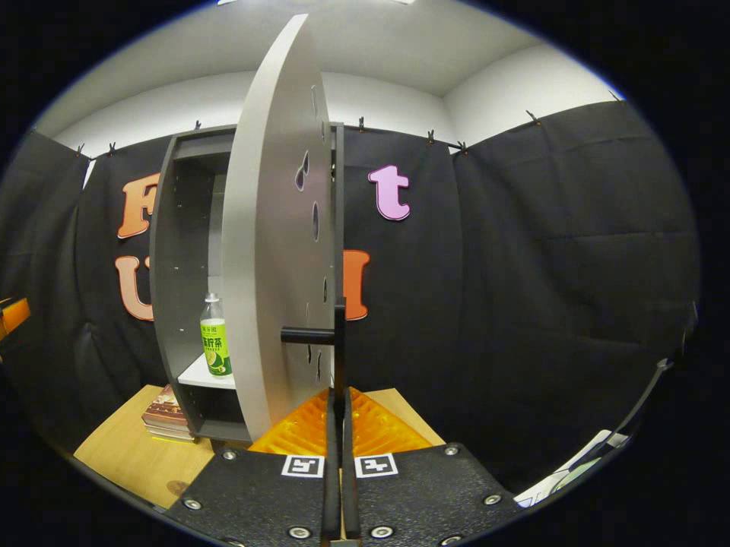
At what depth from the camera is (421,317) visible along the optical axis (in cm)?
108.9

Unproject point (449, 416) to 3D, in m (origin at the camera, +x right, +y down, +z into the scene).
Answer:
(0.486, 0.861, 1.041)

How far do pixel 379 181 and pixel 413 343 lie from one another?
86.8 cm

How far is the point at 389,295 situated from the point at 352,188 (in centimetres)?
55.5

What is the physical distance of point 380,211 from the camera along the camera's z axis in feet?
3.45

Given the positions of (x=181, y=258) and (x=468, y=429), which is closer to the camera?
(x=181, y=258)

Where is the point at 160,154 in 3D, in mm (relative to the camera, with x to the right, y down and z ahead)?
(-1019, -724, 766)

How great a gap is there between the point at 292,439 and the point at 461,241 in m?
1.25

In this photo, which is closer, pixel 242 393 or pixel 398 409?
pixel 242 393

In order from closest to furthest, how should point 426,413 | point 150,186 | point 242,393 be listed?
1. point 242,393
2. point 150,186
3. point 426,413

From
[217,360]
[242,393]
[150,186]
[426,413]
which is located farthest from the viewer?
[426,413]

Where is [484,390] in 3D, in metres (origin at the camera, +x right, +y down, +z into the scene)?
(0.566, 0.589, 0.894)

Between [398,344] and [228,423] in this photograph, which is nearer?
[228,423]

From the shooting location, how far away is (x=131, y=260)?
2.282ft

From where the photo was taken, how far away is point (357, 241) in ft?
3.33

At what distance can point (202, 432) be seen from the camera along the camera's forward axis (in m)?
0.43

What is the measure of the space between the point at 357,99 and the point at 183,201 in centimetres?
171.6

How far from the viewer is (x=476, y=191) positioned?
110.8cm

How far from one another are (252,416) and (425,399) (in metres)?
1.25

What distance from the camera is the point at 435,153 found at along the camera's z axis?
1.18m

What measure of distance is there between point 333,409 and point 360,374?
1.00 m

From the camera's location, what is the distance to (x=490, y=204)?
1022 mm

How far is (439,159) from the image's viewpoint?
46.60 inches
